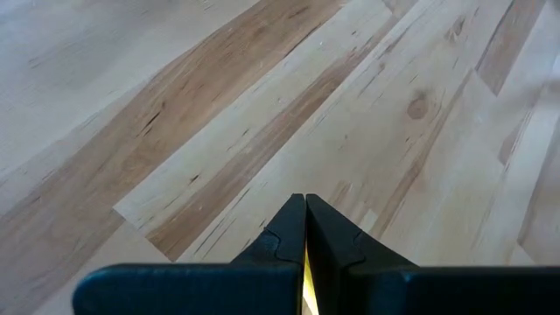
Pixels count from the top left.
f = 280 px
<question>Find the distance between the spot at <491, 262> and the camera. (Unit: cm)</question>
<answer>24.4</answer>
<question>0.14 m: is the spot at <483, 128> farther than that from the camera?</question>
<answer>Yes.</answer>
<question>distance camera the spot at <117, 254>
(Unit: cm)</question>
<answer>14.3</answer>
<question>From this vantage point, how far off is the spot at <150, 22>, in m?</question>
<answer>0.176</answer>
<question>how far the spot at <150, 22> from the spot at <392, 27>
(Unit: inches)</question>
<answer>8.2</answer>
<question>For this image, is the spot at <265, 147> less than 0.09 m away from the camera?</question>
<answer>No.</answer>
